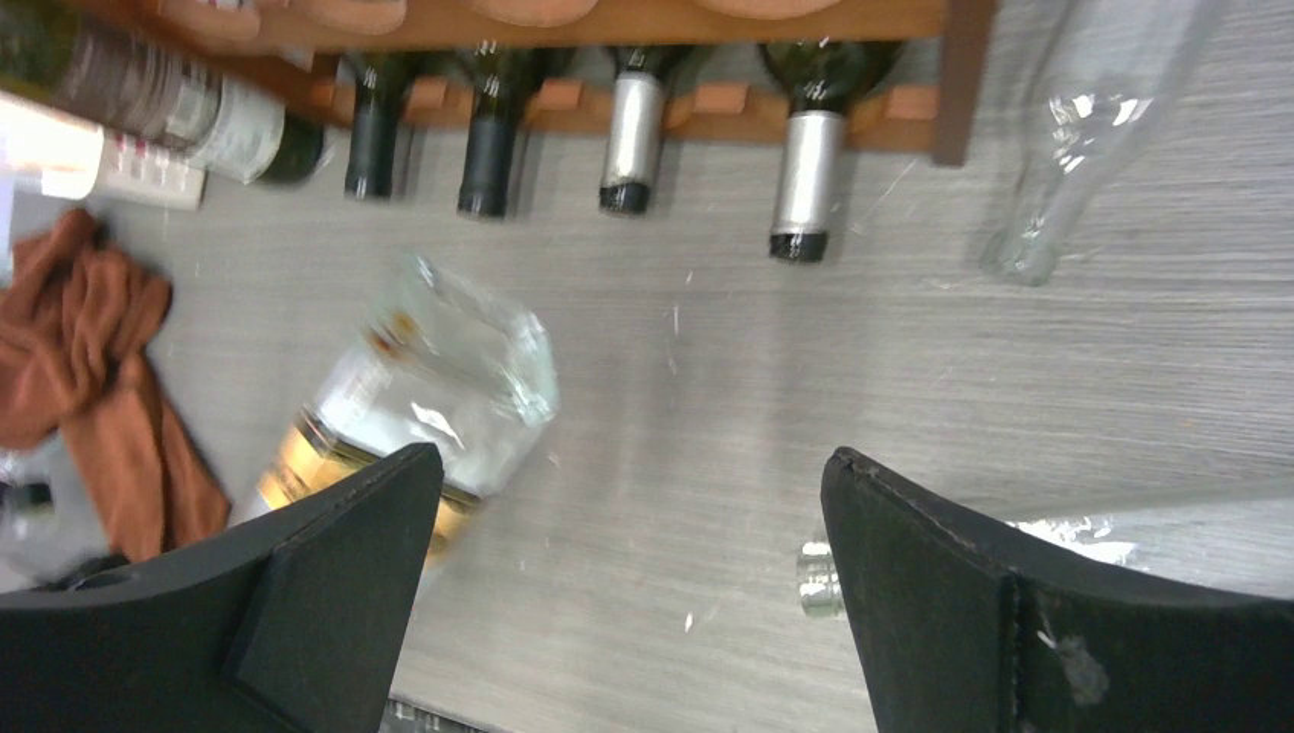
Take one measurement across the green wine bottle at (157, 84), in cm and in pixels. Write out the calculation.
Actual span ≈ 5.3 cm
Edges: (137, 136), (170, 53)
Span in the image = √((170 - 137)² + (136 - 53)²) = 89 px
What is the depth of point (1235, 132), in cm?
28.6
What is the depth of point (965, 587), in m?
0.083
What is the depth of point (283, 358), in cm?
50.3
